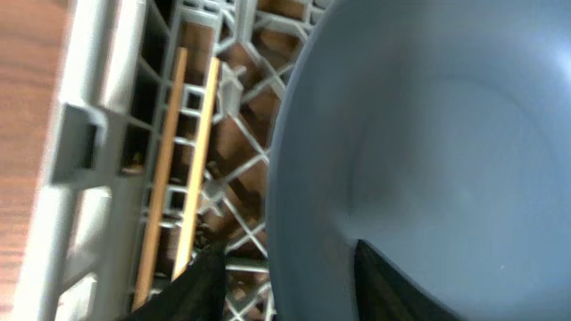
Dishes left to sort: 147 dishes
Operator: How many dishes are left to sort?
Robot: There are 147 dishes left to sort.
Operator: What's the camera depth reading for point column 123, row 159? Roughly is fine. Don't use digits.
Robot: sixteen centimetres
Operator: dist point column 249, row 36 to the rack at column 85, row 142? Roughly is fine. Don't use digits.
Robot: thirteen centimetres
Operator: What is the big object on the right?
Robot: It is a smooth, blue-grey dish that looks like a bowl.
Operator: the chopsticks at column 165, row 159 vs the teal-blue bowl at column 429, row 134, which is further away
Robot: the chopsticks
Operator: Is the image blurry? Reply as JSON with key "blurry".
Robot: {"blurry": true}
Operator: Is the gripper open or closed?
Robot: The gripper is open.
